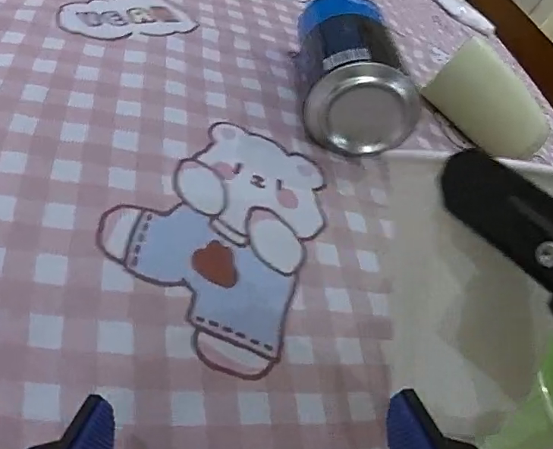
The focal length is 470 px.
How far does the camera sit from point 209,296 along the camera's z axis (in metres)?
0.173

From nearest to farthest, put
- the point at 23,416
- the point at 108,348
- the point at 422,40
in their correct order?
the point at 23,416 → the point at 108,348 → the point at 422,40

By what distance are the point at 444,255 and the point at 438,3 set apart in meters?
0.765

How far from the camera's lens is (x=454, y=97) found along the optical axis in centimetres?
35.6

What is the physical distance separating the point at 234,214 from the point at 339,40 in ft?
0.399

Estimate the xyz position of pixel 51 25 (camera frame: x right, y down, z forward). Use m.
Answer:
(-0.128, -0.120, 0.233)

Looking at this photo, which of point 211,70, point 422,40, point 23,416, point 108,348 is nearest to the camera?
point 23,416

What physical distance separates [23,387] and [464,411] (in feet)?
0.449

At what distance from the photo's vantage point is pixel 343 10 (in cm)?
27.5

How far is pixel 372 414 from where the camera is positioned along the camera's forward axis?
0.174m

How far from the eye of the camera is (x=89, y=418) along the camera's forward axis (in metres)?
0.095

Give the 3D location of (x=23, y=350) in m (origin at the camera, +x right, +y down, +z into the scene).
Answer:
(-0.080, 0.038, 0.128)

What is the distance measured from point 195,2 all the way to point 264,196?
7.56 inches

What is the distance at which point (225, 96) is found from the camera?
0.844 feet

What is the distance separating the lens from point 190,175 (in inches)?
8.16

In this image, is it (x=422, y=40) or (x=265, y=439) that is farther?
(x=422, y=40)

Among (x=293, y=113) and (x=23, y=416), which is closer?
(x=23, y=416)

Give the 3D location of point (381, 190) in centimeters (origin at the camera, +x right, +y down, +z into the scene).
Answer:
(6.2, -2.1, 27.1)

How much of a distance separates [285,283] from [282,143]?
90mm

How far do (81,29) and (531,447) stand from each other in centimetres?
32.5

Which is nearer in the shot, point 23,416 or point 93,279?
point 23,416

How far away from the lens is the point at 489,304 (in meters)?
0.120

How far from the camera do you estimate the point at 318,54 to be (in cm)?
25.3
